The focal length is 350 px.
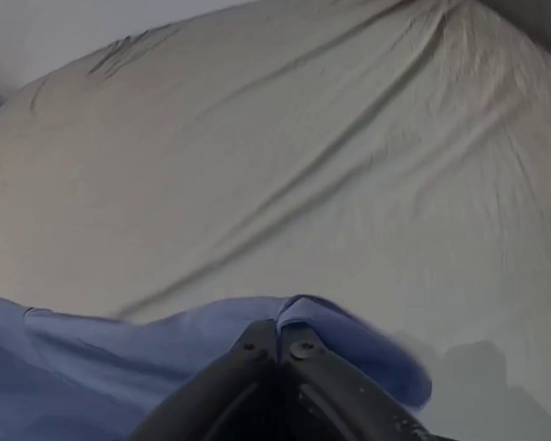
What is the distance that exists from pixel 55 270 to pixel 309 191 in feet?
1.320

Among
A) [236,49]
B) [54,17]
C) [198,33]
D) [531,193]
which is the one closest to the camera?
[531,193]

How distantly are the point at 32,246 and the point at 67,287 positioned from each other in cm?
16.2

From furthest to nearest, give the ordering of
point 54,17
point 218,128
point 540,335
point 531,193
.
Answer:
1. point 54,17
2. point 218,128
3. point 531,193
4. point 540,335

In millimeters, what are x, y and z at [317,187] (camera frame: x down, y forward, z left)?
(-41, 439, -52)

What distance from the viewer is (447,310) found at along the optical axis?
0.295 m

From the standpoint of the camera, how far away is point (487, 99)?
0.450m

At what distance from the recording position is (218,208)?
0.467 m

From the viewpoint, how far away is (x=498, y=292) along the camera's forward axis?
285mm

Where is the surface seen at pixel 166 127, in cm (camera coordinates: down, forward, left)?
(-17.9, 65.6, 21.4)

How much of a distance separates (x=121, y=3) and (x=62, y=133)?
72.8 centimetres

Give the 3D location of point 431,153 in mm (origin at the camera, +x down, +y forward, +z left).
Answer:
(-82, 420, -201)

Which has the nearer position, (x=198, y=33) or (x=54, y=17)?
(x=198, y=33)

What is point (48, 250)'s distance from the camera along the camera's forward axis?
1.690 ft

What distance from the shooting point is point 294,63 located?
0.686m

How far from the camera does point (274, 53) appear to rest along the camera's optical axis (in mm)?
747

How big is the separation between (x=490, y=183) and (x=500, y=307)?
0.509 feet

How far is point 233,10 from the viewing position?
112.3 centimetres

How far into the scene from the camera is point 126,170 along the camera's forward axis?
59.7cm

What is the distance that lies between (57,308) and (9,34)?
1.598m

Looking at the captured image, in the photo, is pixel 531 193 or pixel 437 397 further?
pixel 531 193

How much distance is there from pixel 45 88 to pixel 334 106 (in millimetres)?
1317

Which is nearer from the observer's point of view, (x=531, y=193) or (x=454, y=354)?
(x=454, y=354)
